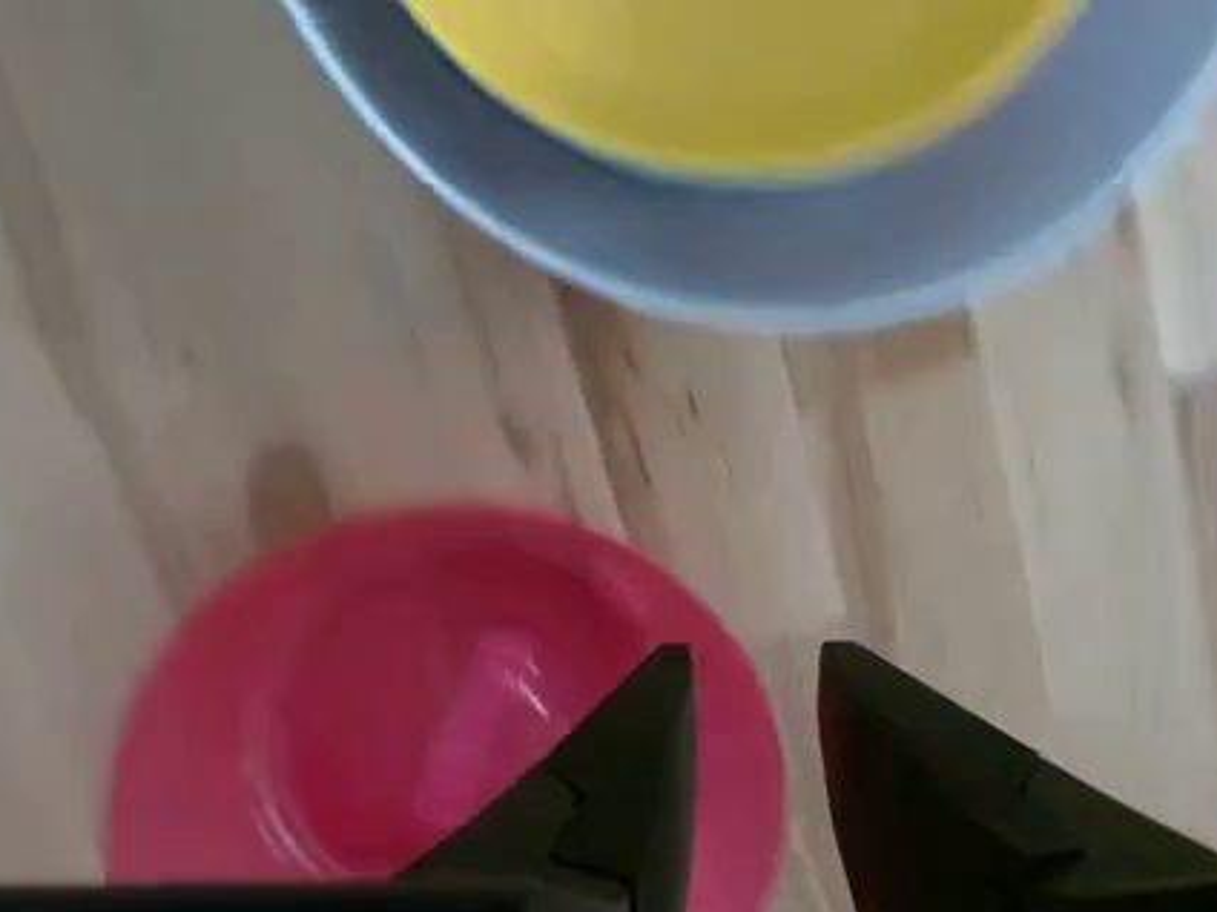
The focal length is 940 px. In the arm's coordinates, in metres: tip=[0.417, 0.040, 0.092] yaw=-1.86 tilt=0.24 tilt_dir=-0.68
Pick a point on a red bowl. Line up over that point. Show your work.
Red bowl: pixel (391, 663)
Going straight down, the gripper lands at: (677, 544)
Offset right in the picture ~ -0.063 m
Offset up in the picture ~ -0.025 m
Picture right, in the arm's axes = (cos(yaw), sin(yaw)) = (cos(-1.86), sin(-1.86)) = (-0.285, -0.958)
Picture up, in the arm's axes = (-sin(yaw), cos(yaw)) = (0.958, -0.285)
Move = offset right * picture right + offset up * picture up = -0.063 * (-0.285, -0.958) + (-0.025) * (0.958, -0.285) = (-0.006, 0.067) m
Target = tip + move = (0.417, 0.040) + (-0.006, 0.067) = (0.411, 0.107) m
Length of the move = sqrt((-0.006)**2 + 0.067**2) = 0.067 m
Lined up already (within 0.02 m)? 0.067 >= 0.02, so no
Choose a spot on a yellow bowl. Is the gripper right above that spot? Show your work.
Yellow bowl: pixel (704, 87)
Going straight down, the gripper lands at: (677, 544)
Offset right in the picture ~ 0.002 m
Offset up in the picture ~ 0.091 m
Picture right, in the arm's axes = (cos(yaw), sin(yaw)) = (cos(-1.86), sin(-1.86)) = (-0.285, -0.958)
Picture up, in the arm's axes = (-sin(yaw), cos(yaw)) = (0.958, -0.285)
Move = offset right * picture right + offset up * picture up = 0.002 * (-0.285, -0.958) + 0.091 * (0.958, -0.285) = (0.087, -0.028) m
Target = tip + move = (0.417, 0.040) + (0.087, -0.028) = (0.504, 0.012) m
Length of the move = sqrt(0.087**2 + (-0.028)**2) = 0.091 m
Lined up (within 0.02 m)? 0.091 >= 0.02, so no
